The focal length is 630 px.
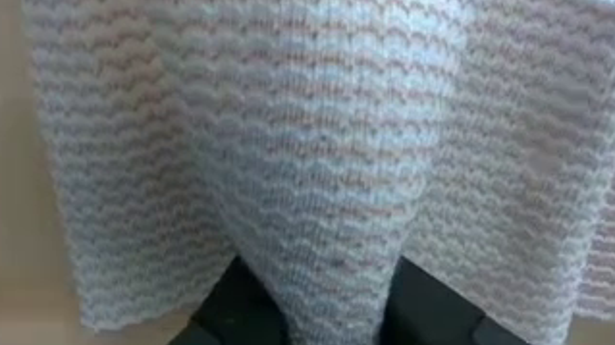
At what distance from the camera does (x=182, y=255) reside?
110 millimetres

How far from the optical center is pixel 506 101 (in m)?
0.11

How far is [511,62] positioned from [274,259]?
0.06 meters

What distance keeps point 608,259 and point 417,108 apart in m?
0.07

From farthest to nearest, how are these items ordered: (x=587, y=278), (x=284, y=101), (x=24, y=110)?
(x=587, y=278), (x=24, y=110), (x=284, y=101)

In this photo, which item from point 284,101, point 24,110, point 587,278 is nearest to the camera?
point 284,101

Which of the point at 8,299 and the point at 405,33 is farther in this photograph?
the point at 8,299

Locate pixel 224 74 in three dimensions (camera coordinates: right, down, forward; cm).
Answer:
(-1.1, -1.2, 7.8)

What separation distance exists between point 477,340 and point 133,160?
59 millimetres

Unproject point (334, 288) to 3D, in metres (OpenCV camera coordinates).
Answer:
(0.003, 0.015, 0.082)

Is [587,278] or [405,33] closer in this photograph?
[405,33]

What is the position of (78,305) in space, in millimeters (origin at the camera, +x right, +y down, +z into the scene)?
(-43, 25, 113)

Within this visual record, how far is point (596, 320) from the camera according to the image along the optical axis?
140 millimetres

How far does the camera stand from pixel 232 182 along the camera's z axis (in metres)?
0.08

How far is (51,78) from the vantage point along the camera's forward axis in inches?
3.66

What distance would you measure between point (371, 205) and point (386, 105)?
0.01m

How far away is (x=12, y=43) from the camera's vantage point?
9.4 cm

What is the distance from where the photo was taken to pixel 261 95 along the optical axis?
7.8cm

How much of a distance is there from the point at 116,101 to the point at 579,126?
0.08 metres

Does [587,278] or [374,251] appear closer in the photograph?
[374,251]

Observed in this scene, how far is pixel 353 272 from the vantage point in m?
0.08

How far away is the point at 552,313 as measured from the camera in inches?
5.08

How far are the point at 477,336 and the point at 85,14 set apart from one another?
6.8cm
